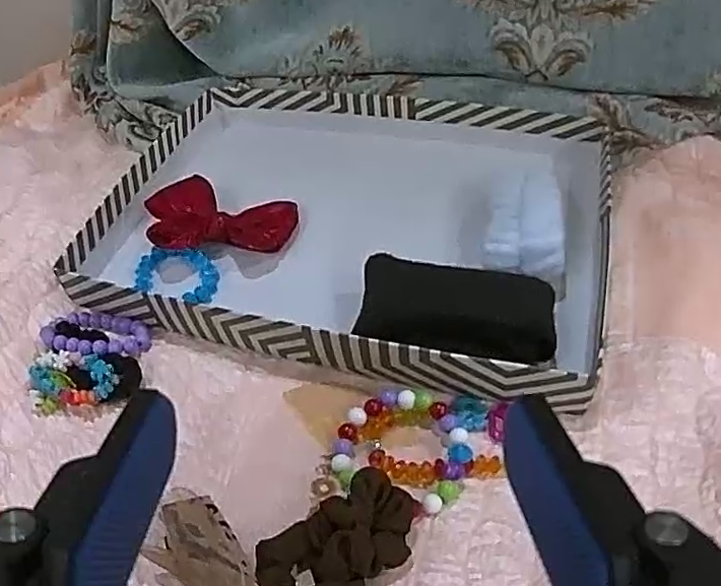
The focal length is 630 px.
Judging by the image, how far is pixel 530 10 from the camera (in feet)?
1.448

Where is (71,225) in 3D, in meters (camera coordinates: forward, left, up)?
(0.427, 0.215, 0.047)

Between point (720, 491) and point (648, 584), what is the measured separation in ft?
0.754

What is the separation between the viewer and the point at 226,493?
0.939ft

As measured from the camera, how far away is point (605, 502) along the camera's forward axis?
8.5cm

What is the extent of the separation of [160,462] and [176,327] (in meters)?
0.258

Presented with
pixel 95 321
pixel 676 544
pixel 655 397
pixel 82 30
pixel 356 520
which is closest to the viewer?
pixel 676 544

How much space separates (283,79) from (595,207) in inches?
11.42

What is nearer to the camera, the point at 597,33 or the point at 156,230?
the point at 156,230

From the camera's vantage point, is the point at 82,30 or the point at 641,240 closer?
the point at 641,240

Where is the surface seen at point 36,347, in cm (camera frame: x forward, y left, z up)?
(35.7, 20.5, -3.8)

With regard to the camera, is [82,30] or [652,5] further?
[82,30]

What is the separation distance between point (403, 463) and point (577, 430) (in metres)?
0.088

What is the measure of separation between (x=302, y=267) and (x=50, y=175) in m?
0.282

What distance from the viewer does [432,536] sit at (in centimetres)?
25.9

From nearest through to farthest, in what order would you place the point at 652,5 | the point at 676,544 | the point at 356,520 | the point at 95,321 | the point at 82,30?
the point at 676,544 → the point at 356,520 → the point at 95,321 → the point at 652,5 → the point at 82,30

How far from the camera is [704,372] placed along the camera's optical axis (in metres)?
0.300

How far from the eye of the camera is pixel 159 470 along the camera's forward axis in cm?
10.5

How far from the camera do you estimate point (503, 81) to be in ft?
1.544

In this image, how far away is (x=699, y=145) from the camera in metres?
0.396

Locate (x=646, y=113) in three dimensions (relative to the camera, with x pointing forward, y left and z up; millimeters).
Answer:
(422, -219, 132)

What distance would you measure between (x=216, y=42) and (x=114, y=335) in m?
0.300

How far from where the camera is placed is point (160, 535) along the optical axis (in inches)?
10.54
